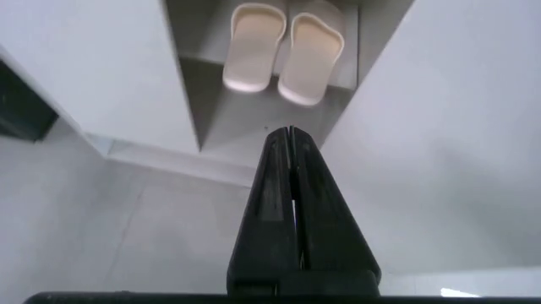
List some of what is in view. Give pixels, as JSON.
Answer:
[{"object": "open door", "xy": [447, 152]}]

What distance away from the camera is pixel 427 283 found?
0.66 m

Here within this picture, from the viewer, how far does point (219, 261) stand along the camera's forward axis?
67.7cm
